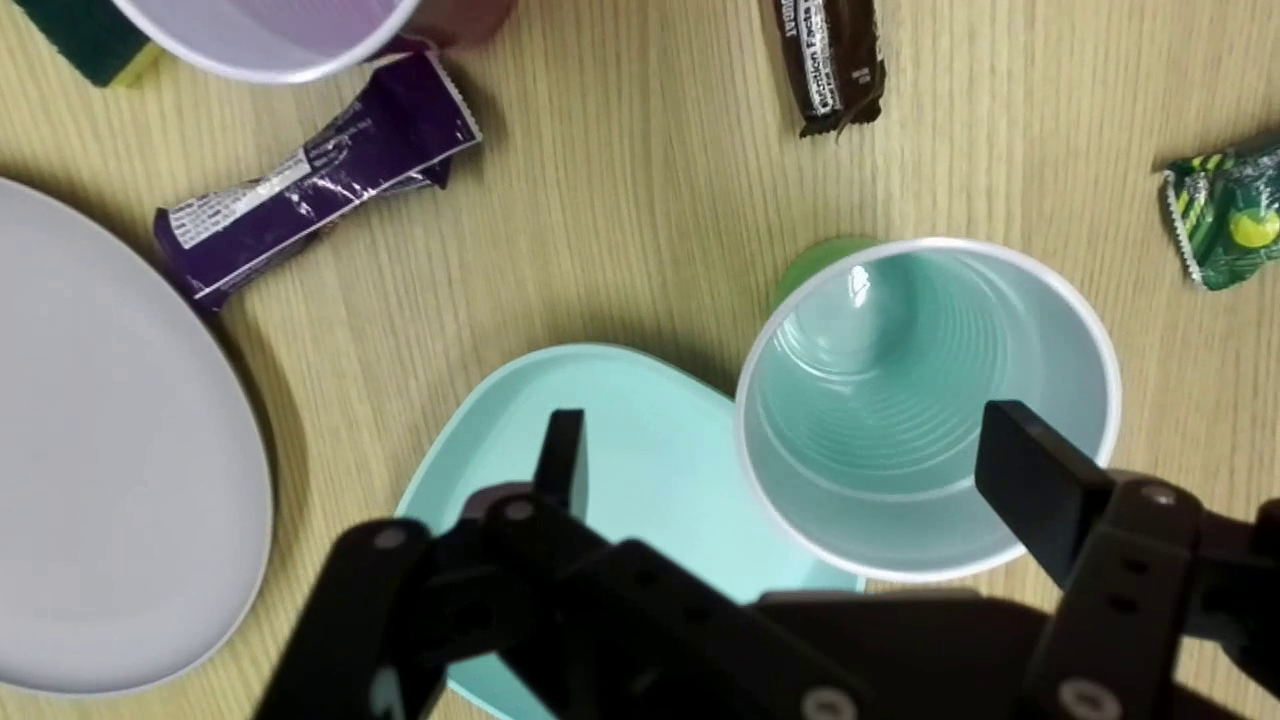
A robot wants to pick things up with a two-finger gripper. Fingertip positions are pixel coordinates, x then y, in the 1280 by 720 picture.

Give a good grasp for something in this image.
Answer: [[517, 324], [551, 403]]

